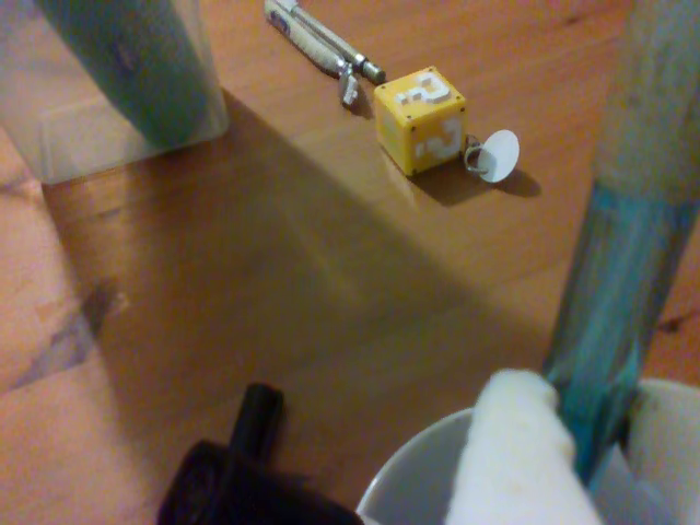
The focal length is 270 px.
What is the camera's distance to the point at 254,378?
13.6 centimetres

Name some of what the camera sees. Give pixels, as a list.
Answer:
- yellow question-mark cube [421,118]
- clear container [111,83]
- white tag [497,154]
- teal pen [613,286]
